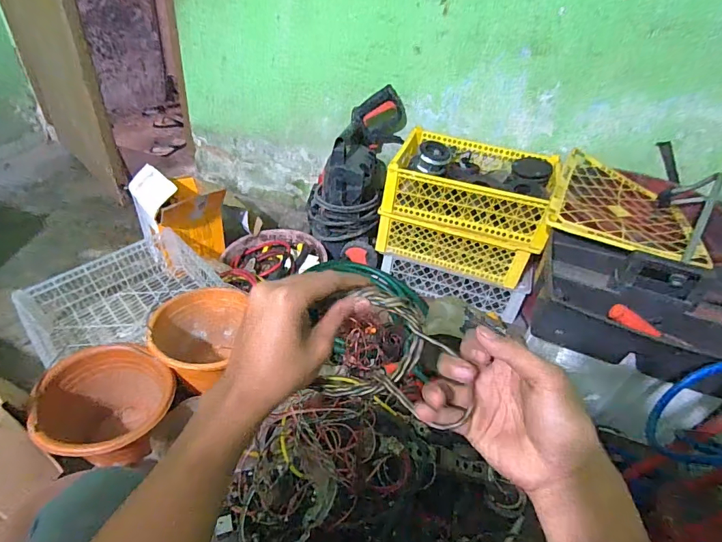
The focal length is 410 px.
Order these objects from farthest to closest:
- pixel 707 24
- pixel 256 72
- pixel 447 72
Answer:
1. pixel 256 72
2. pixel 447 72
3. pixel 707 24

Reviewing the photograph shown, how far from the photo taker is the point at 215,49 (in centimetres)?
136.2

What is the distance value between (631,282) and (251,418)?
2.518 feet

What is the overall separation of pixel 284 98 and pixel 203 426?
131.6 cm

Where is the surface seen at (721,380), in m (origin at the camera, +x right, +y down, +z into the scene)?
(0.592, 0.185, 0.712)

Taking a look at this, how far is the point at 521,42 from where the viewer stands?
112.7 centimetres

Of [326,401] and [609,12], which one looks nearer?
[326,401]

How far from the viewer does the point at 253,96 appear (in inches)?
56.25

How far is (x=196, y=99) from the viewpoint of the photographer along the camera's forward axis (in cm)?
146.9

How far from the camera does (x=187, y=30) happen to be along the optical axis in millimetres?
1336

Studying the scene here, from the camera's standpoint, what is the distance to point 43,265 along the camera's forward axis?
122.1cm

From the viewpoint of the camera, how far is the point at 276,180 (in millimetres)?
1556

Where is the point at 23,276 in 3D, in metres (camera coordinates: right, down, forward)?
(-1.006, 0.018, 1.169)

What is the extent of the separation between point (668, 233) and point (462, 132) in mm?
596

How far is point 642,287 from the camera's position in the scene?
0.792 metres

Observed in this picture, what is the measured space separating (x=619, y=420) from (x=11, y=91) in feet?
7.488

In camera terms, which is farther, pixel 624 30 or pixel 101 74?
pixel 101 74

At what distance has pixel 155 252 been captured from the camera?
1139 millimetres

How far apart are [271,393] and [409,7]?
115.2 cm

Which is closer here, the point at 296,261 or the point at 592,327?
the point at 592,327

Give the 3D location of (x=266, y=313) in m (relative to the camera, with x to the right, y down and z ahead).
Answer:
(-0.071, 0.033, 0.302)

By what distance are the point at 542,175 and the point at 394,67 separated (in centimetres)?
50.9

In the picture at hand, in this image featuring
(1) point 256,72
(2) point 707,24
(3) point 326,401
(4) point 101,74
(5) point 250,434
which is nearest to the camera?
(5) point 250,434
